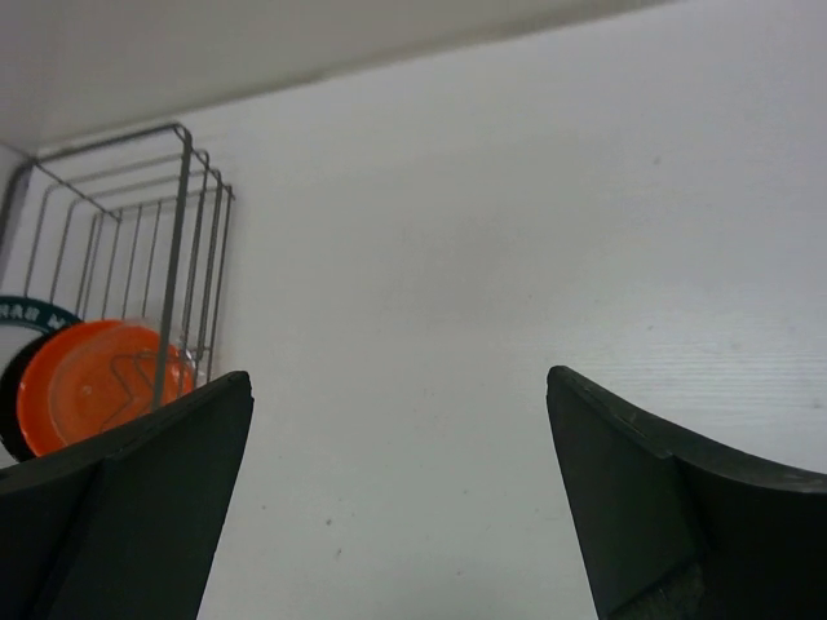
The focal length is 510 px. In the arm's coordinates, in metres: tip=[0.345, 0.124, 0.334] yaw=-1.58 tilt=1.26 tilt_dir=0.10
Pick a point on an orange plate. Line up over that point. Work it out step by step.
Orange plate: pixel (87, 384)
Spot straight below the gripper: (529, 462)
Offset right in the image ≈ -0.373 m
Offset up in the image ≈ 0.070 m
Image right, in the arm's axes = (cos(yaw), sin(yaw)) = (cos(-1.58), sin(-1.58)) = (-0.009, -1.000)
Image up, in the arm's axes = (-sin(yaw), cos(yaw)) = (1.000, -0.009)
Move = offset right * image right + offset up * image up = -0.373 * (-0.009, -1.000) + 0.070 * (1.000, -0.009) = (0.073, 0.372) m
Target = tip + move = (0.345, 0.124) + (0.073, 0.372) = (0.418, 0.496) m
Distance to move = sqrt(0.073^2 + 0.372^2) = 0.379 m
Already lined up (within 0.02 m)? 0.379 >= 0.02, so no
